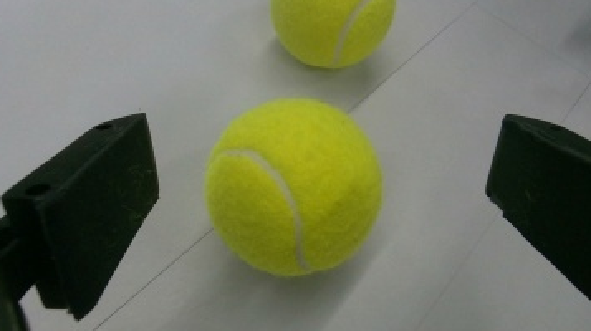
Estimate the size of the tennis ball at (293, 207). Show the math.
Physical size ~ 6.0 cm
Opposite edges: (293, 100), (293, 275)
Apparent size = 275 - 100 = 175 px
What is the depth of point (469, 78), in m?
0.222
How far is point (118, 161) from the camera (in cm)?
7.7
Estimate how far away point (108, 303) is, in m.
0.142
